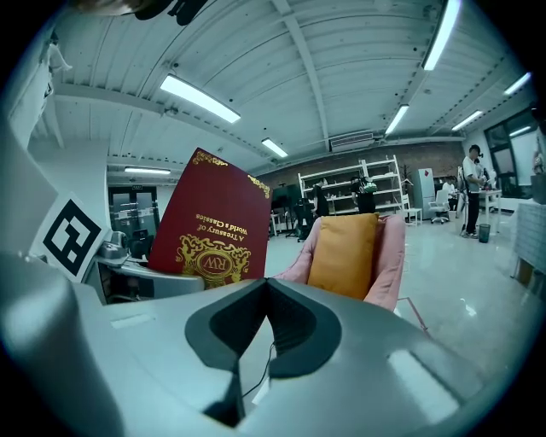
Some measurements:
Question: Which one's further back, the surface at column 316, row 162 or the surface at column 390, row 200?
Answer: The surface at column 316, row 162, by depth.

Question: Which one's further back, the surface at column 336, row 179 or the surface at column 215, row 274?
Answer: The surface at column 336, row 179, by depth.

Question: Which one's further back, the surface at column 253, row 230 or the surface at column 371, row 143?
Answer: The surface at column 371, row 143, by depth.

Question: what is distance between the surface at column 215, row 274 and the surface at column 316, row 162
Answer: Approximately 4.90 m.

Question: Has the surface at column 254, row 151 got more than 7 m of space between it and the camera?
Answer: no

